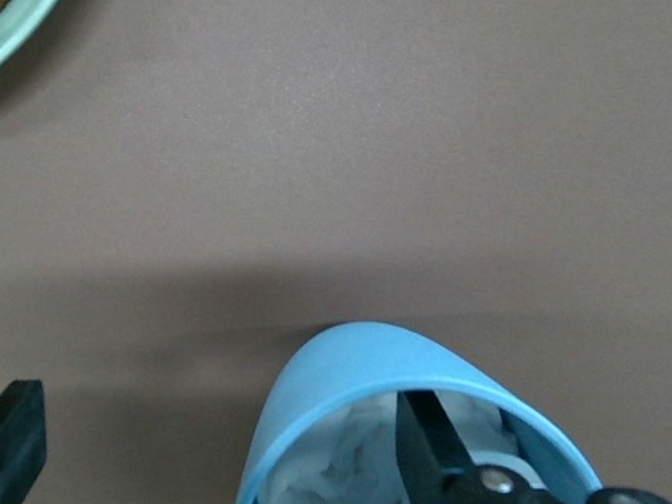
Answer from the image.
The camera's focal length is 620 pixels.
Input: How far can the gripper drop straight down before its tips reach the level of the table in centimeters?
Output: 6.2
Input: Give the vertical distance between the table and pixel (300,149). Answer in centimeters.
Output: 0.0
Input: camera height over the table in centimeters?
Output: 22.8
